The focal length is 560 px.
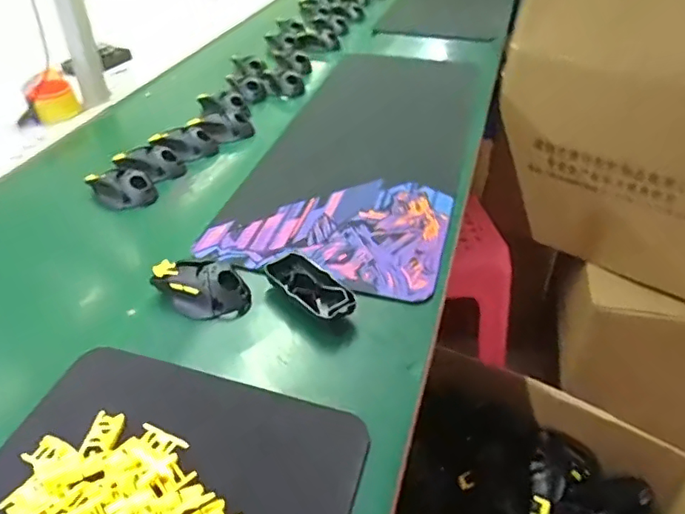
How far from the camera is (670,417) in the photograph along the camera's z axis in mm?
1491

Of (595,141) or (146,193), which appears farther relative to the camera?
(595,141)

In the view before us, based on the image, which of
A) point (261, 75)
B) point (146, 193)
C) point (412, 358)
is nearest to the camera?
point (412, 358)

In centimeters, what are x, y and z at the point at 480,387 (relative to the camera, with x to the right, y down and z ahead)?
(23.3, 22.6, 96.0)

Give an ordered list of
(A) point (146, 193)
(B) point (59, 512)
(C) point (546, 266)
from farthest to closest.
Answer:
(C) point (546, 266), (A) point (146, 193), (B) point (59, 512)

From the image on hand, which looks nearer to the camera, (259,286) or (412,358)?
(412,358)

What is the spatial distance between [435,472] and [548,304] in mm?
823

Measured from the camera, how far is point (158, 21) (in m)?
1.838

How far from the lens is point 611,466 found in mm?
955

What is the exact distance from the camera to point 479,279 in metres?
1.196

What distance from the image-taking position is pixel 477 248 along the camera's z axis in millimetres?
1200

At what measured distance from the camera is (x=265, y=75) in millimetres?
1151

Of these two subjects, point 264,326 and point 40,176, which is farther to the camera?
point 40,176

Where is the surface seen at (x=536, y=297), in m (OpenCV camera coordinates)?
(0.538, 0.117, 1.594)

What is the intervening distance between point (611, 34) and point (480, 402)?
27.00 inches

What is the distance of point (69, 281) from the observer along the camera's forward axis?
1130 mm

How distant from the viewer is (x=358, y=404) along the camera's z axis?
51.3cm

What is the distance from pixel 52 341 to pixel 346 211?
0.740 metres

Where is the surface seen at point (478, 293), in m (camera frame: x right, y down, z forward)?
(0.287, 0.081, 1.206)

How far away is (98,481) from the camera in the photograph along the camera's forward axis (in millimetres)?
424

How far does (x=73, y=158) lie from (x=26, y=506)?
0.850 m

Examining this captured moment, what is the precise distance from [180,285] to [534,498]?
0.655 m

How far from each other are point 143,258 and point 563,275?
106.6 centimetres
